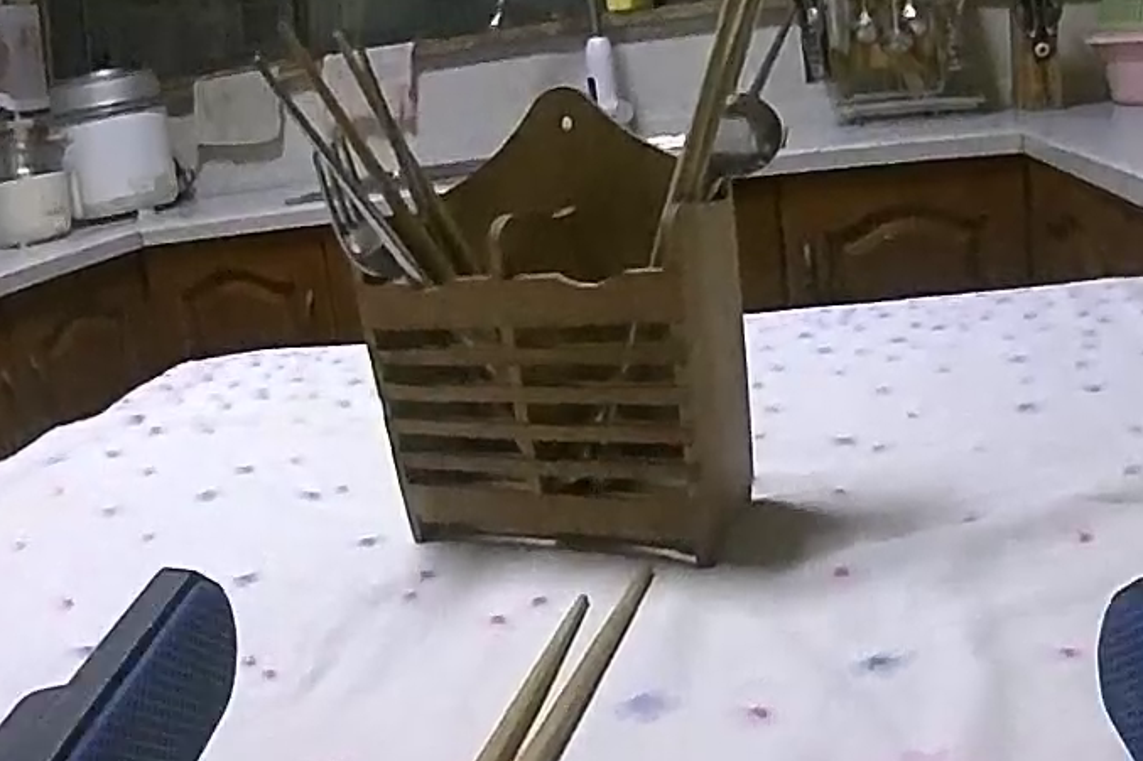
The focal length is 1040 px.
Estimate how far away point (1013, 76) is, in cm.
181.8
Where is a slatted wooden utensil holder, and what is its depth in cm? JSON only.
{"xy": [549, 410], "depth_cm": 40.4}
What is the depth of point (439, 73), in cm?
204.3
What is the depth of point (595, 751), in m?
0.28
